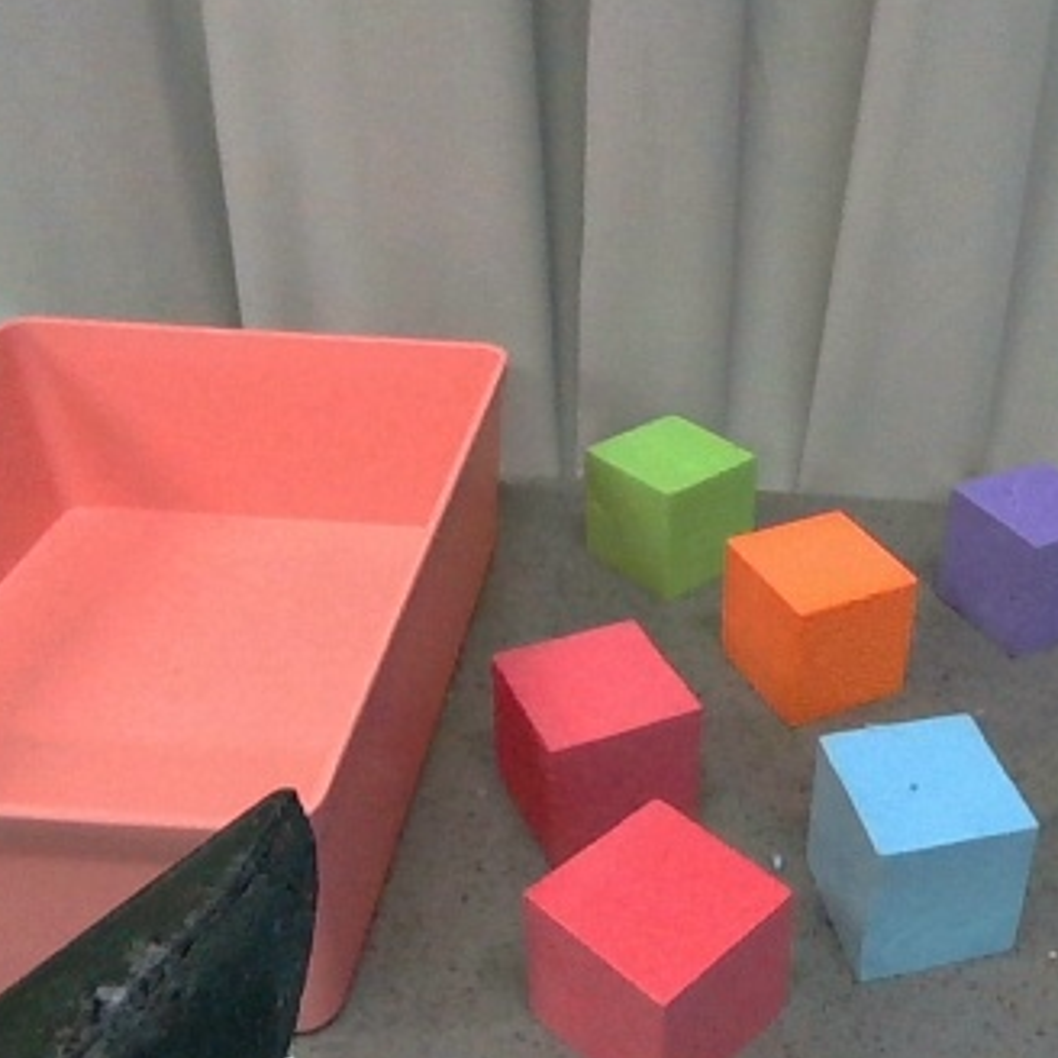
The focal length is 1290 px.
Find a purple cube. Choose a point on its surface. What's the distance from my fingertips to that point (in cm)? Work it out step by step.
Where the fingertips would meet: at (854, 840), depth ≈ 10.2 cm
Purple cube: at (1030, 546), depth ≈ 57.3 cm
Ahead = object depth − fingertip depth = 57.3 − 10.2 = 47.1 cm
Right of the fingertips ≈ 12.6 cm
Down from the fingertips ≈ -4.5 cm
Total distance = √(ahead² + right² + down²) = √(47.1² + 12.6² + (-4.5)²) = 49.0 cm
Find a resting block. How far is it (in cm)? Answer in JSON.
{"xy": [601, 724], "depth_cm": 45.5}
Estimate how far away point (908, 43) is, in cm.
57.9
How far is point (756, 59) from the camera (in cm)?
61.4
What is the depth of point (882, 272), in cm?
64.3
